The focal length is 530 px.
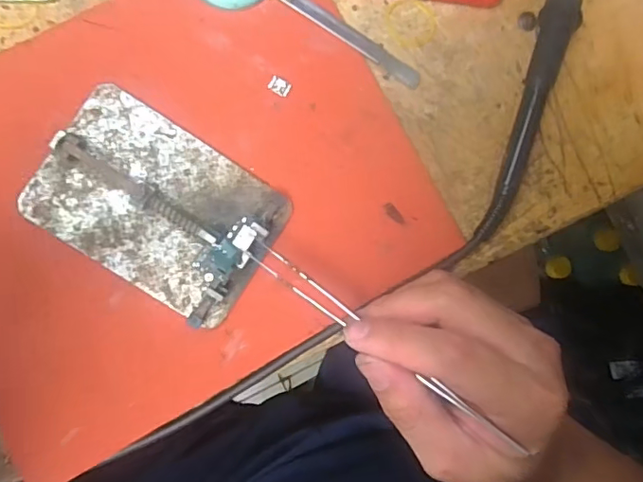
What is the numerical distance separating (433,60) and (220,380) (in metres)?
0.212

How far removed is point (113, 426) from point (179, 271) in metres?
0.085

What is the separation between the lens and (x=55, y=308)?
26.4 cm

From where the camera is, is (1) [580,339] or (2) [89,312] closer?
(2) [89,312]

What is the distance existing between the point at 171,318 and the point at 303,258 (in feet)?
0.245

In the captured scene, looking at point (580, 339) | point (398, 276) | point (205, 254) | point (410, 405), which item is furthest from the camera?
point (580, 339)

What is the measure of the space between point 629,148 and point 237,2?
0.779 feet

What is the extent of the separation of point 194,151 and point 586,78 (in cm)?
22.8

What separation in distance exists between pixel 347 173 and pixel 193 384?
13.8 centimetres

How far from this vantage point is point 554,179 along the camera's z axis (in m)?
0.307

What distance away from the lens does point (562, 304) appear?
2.575ft

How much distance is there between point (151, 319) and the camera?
27.2 cm

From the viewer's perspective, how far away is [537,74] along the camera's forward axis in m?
0.296

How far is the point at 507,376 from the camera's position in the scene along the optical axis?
0.215 m

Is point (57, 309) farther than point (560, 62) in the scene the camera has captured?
No

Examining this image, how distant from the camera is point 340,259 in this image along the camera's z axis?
0.284 m

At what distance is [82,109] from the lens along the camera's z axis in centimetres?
26.8

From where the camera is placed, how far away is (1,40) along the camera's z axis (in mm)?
271

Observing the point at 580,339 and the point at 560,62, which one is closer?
the point at 560,62

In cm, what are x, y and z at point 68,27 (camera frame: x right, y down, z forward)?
(-13.1, -11.0, 27.5)

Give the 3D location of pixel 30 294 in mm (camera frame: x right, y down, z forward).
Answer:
(-144, 27, 264)

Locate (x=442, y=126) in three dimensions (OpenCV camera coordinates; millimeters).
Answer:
(69, -65, 301)

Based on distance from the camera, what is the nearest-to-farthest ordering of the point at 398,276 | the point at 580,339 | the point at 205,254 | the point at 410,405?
1. the point at 410,405
2. the point at 205,254
3. the point at 398,276
4. the point at 580,339
